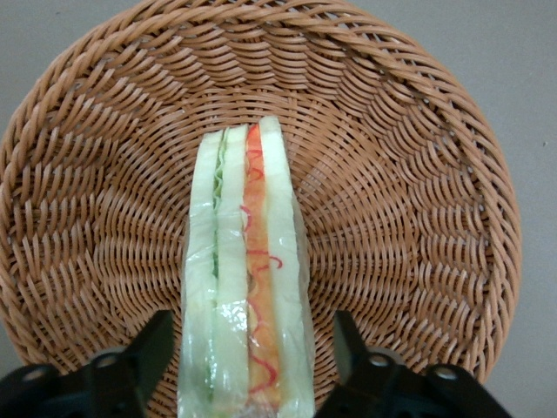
How far back from the lens is the spot at pixel [225, 279]? Close to 13.7 cm.
Report the depth value at the sandwich seen at [246, 279]. It's about 13.7 cm away.
Along the optical axis, what's the offset from the spot at pixel [405, 119] to the spot at pixel [135, 144]? Roughly 3.4 cm farther from the camera.
What's the camera depth reading for the spot at pixel [429, 353]? About 20.6 cm.
Along the viewing direction, how far away is the spot at pixel [324, 39]? The depth is 16.4 cm.
What's the depth to the spot at pixel [372, 22]? Around 15.4 cm.
depth from camera for the spot at pixel [464, 186] Close to 17.8 cm.
Determine the distance from the spot at pixel [135, 144] to the sandwich seen at [246, 279]. Just about 13.2 cm.
